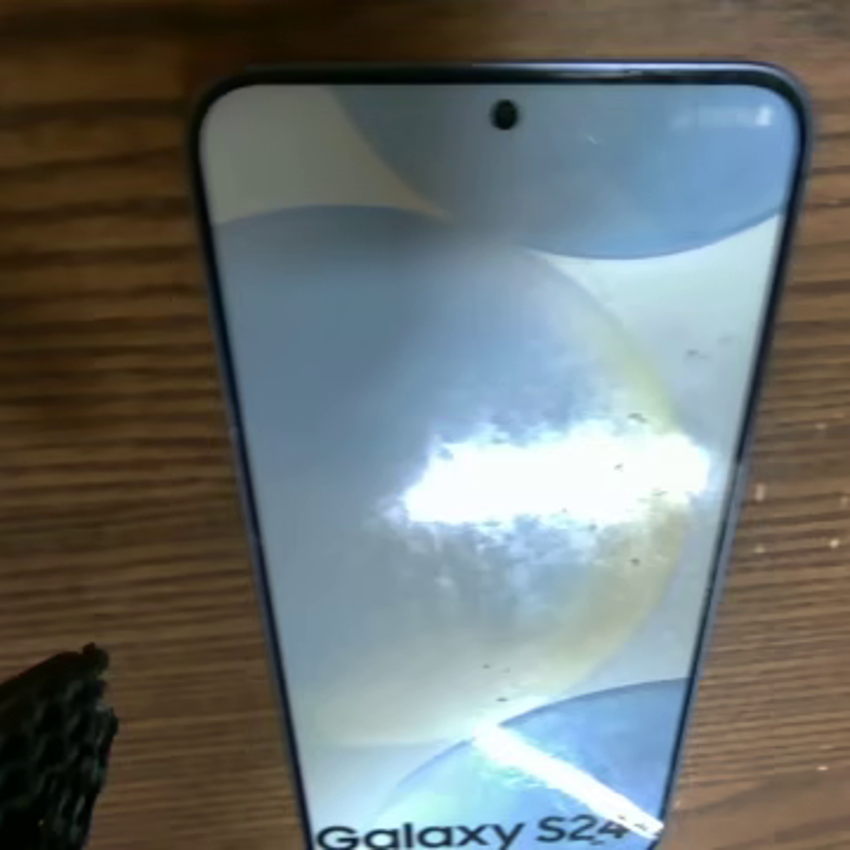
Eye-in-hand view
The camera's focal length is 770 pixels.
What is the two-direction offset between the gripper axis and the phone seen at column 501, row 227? Move 4 millimetres to the right and 52 millimetres up.
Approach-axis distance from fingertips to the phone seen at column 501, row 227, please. 28 millimetres in the pointing direction.
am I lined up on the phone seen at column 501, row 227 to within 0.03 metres no
